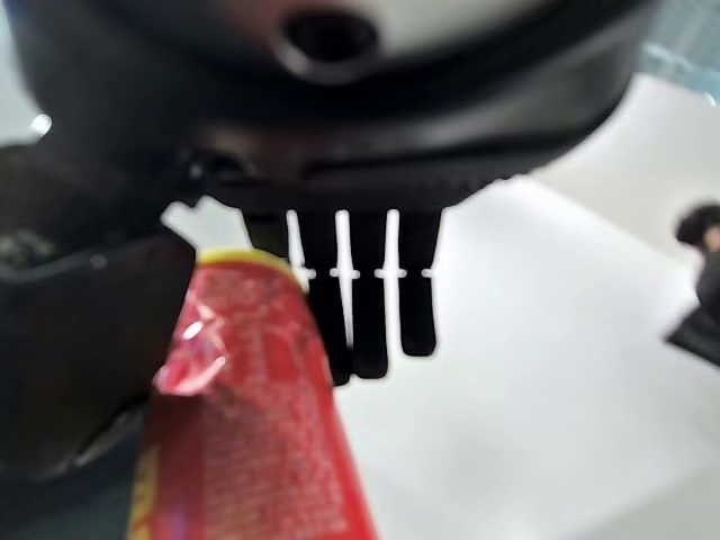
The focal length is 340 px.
- If you measured from the camera, would the surface at (x=312, y=235) or the surface at (x=369, y=180) be closer?
- The surface at (x=369, y=180).
- Depth to the surface at (x=240, y=434), please.
- 0.08 metres.
- Can you tell how far the surface at (x=156, y=304) is from the camera?
- 0.07 metres.
- Tell me the distance from the viewpoint to the surface at (x=282, y=439).
- 0.08 metres.
- Estimate the distance from the camera to the surface at (x=27, y=215).
- 0.06 metres.
- How far is the surface at (x=27, y=215) located from the surface at (x=156, y=304)?
- 0.03 metres.
